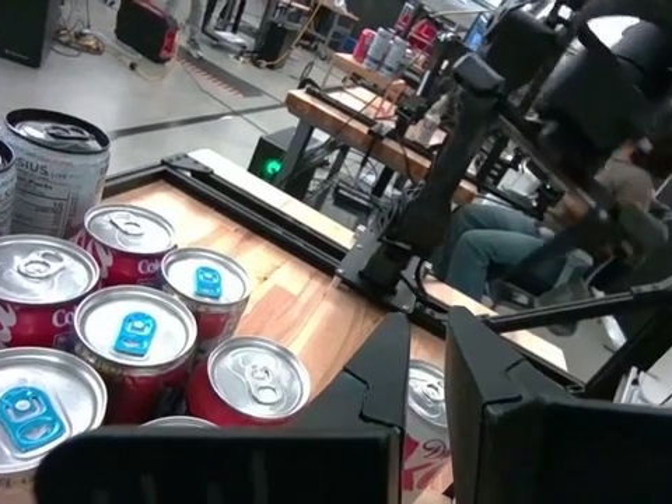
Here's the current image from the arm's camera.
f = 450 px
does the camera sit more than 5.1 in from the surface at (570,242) yes
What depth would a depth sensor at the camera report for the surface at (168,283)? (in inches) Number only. 9.8
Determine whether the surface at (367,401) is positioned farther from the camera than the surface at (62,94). no
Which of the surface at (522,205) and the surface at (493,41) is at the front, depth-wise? surface at (493,41)
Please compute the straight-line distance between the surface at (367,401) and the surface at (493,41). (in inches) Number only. 21.7
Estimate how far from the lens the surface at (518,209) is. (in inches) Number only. 70.2
